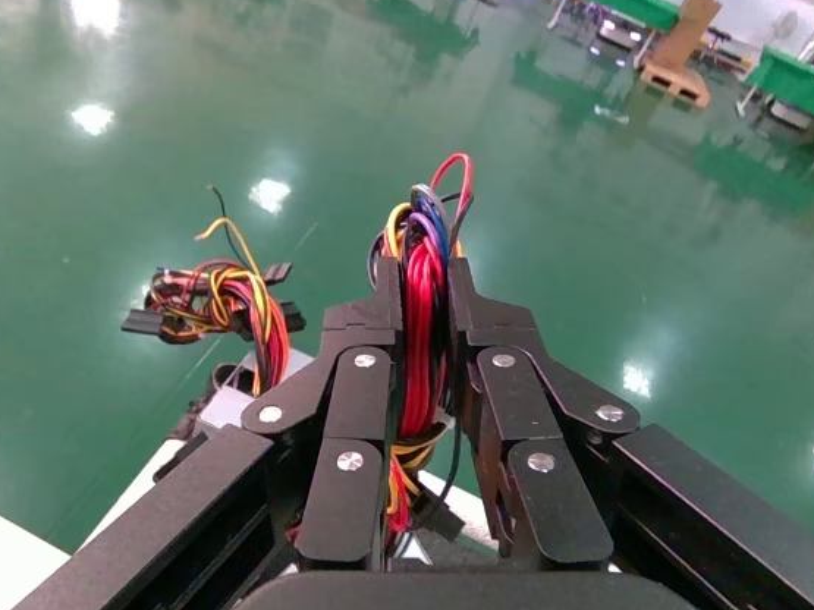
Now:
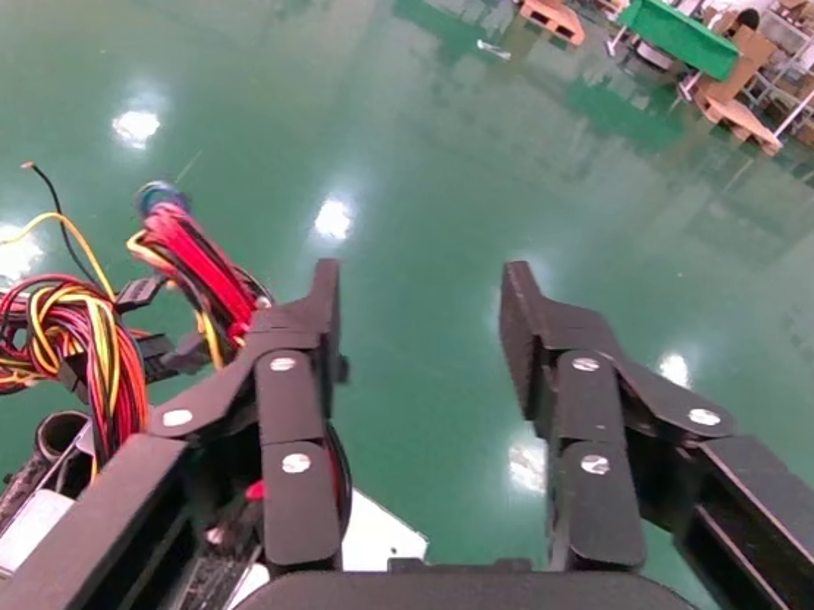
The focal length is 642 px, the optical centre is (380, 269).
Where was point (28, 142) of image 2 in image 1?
[185, 201]
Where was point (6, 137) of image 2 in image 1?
[166, 199]
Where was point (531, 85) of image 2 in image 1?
[652, 148]
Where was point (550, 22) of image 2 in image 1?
[673, 86]
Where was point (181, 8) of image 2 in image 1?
[315, 87]
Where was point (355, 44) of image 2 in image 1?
[473, 114]
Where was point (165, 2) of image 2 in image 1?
[301, 82]
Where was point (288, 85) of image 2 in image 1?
[408, 153]
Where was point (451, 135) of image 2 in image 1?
[566, 197]
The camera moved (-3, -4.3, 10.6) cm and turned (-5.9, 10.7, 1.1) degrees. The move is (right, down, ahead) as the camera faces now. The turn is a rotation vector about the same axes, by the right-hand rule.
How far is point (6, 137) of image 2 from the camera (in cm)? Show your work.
Same point in image 1: (166, 199)
Lens distortion: small
Corrected for the turn = (166, 199) rotated by (5.9, -10.7, -1.1) degrees = (15, 128)
Parallax in x = 15 - 6 = 9 px, too small to triangulate
Depth by eye ≈ 170.7 cm
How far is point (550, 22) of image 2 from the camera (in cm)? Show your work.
Same point in image 1: (673, 86)
Lens distortion: small
Corrected for the turn = (673, 86) rotated by (5.9, -10.7, -1.1) degrees = (541, 22)
Parallax in x = 541 - 550 = -9 px, too small to triangulate
Depth by eye ≈ 526.7 cm
